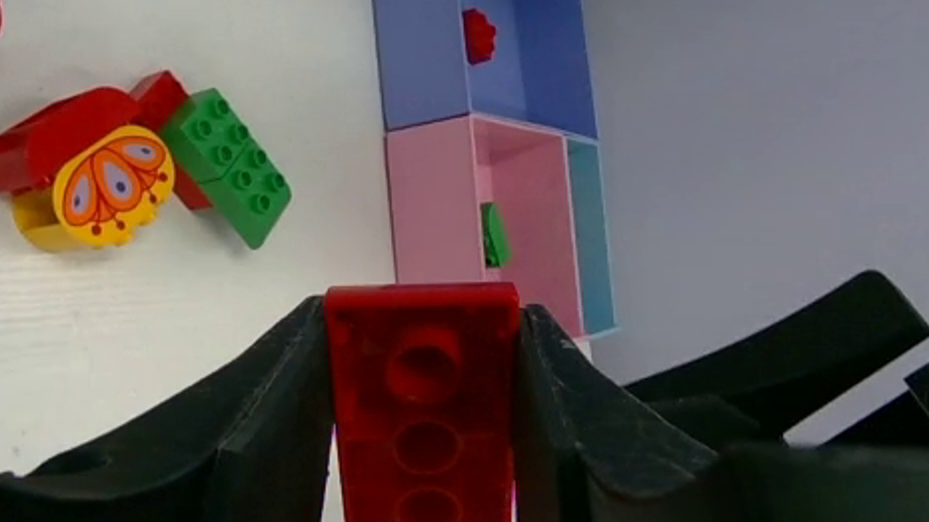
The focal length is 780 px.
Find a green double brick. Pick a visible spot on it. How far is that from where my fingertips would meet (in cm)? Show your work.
Where the fingertips would meet: pixel (419, 319), depth ≈ 14.9 cm
Green double brick: pixel (212, 147), depth ≈ 36.6 cm
Forward = object depth − fingertip depth = 36.6 − 14.9 = 21.7 cm
Right of the fingertips ≈ -10.5 cm
Down from the fingertips ≈ -5.6 cm
Total distance = √(forward² + right² + down²) = √(21.7² + (-10.5)² + (-5.6)²) = 24.7 cm
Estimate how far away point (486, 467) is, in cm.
13.7
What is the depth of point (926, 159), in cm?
69.6
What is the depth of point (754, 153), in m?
0.77
